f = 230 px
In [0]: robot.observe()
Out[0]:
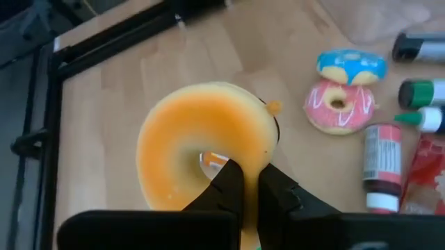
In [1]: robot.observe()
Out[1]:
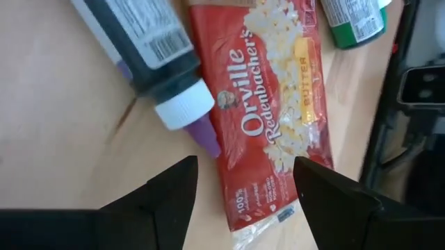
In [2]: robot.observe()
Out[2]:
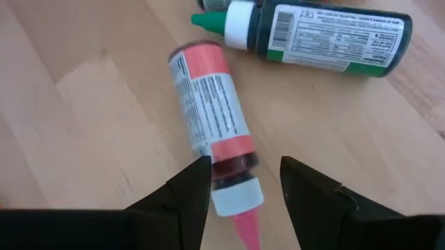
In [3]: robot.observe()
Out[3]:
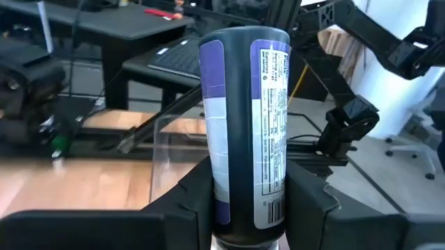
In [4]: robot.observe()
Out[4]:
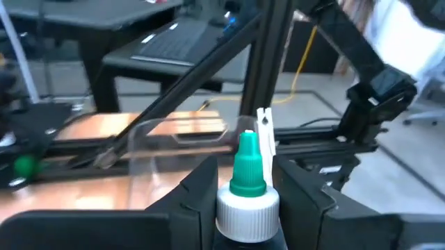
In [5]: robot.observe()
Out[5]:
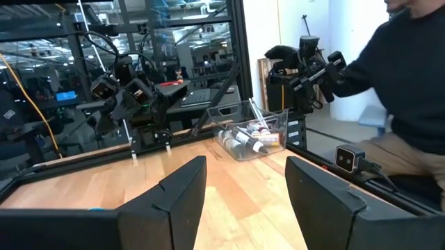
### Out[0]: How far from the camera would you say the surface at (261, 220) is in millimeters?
roughly 81 mm

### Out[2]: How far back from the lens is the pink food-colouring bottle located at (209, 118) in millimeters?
roughly 122 mm

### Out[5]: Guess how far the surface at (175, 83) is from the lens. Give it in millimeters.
roughly 1435 mm

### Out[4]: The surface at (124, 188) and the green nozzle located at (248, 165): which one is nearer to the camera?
the green nozzle located at (248, 165)

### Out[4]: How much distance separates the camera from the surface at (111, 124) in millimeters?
roughly 427 mm

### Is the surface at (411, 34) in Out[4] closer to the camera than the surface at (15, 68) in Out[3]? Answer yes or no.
no

